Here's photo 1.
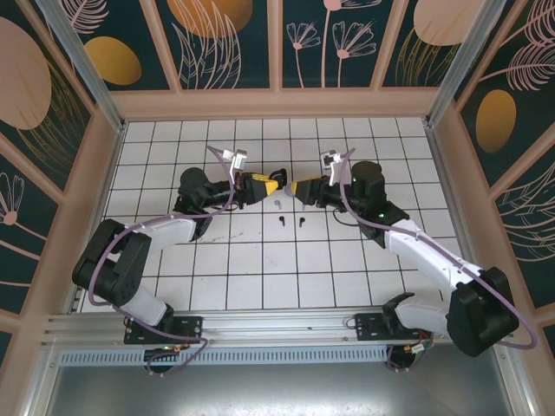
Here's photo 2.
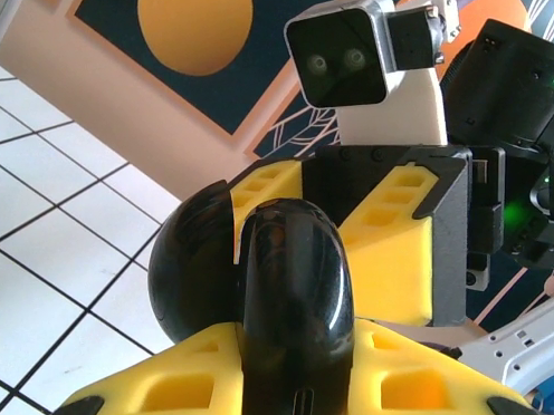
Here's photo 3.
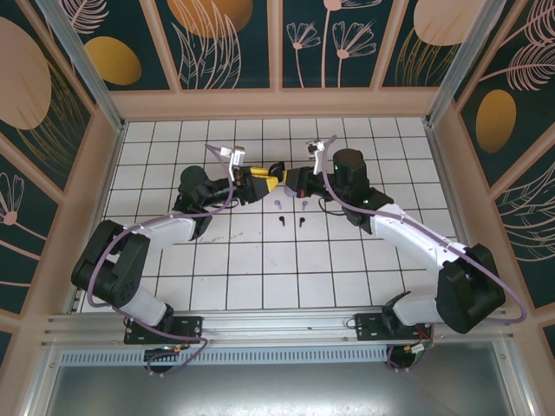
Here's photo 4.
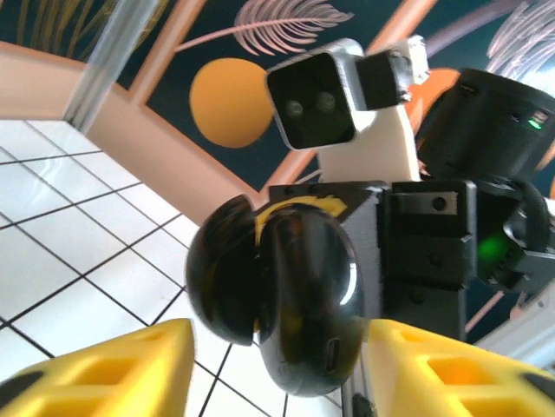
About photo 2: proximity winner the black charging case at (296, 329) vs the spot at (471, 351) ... The black charging case at (296, 329).
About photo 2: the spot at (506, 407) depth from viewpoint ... 0.062 metres.
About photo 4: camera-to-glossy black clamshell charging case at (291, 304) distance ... 0.072 metres.
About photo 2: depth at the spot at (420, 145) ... 0.181 metres.
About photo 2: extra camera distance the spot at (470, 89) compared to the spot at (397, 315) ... 0.096 metres.
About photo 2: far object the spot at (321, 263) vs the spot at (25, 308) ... The spot at (25, 308).
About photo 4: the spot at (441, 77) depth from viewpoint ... 0.612 metres.
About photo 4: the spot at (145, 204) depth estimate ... 0.621 metres.
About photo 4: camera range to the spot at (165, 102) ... 0.715 metres.
